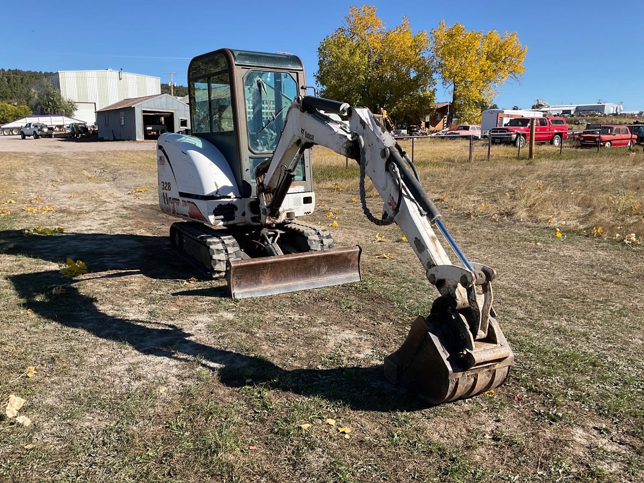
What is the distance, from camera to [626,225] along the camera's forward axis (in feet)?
34.6

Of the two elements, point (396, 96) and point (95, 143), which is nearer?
point (95, 143)

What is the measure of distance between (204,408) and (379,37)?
2197 inches

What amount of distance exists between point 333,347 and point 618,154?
76.9 feet

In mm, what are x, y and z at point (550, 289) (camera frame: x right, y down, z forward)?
(3081, 643, 7262)

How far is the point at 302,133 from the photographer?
6289 mm

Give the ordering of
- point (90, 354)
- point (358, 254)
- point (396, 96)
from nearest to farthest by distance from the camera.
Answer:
point (90, 354), point (358, 254), point (396, 96)

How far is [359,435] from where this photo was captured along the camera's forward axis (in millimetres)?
3910

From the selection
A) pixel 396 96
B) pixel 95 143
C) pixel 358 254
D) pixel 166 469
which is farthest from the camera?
pixel 396 96

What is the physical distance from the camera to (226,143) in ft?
25.9

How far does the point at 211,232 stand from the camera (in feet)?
27.1

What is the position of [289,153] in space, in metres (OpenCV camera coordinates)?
(-0.42, -1.12, 6.80)

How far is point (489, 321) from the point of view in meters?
4.01

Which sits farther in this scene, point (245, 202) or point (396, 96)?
point (396, 96)

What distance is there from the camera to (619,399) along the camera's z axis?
171 inches

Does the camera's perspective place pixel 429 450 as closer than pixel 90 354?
Yes

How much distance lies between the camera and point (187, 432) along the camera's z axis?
394 cm

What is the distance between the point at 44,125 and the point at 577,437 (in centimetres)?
6265

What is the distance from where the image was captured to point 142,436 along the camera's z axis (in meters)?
3.88

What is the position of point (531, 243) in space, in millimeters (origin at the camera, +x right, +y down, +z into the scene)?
(3867, 32, 9938)

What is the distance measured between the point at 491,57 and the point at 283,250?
51.1m

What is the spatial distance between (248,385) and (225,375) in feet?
1.05

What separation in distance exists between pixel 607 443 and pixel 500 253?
18.8 feet
